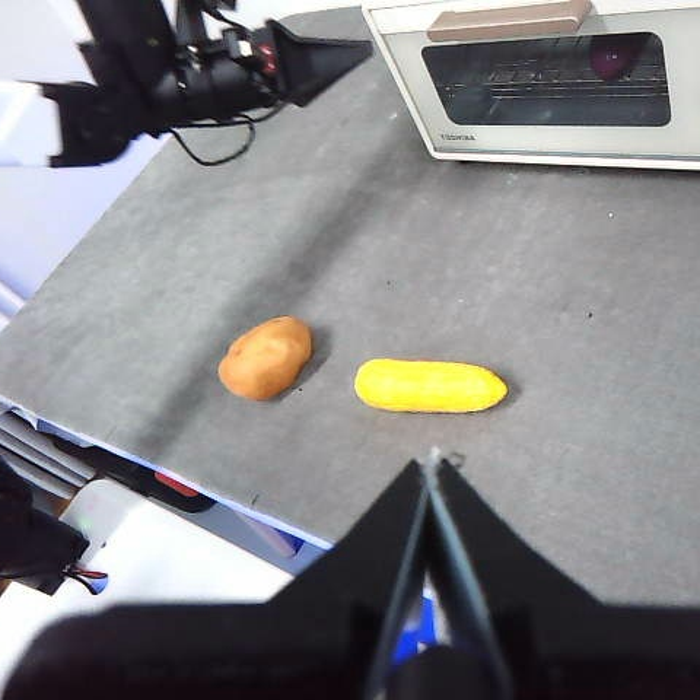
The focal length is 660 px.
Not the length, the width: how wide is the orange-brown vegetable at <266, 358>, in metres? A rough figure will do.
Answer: 0.06 metres
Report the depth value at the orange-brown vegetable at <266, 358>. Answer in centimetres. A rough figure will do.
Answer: 60 centimetres
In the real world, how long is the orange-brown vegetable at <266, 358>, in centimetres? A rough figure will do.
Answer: 9 centimetres
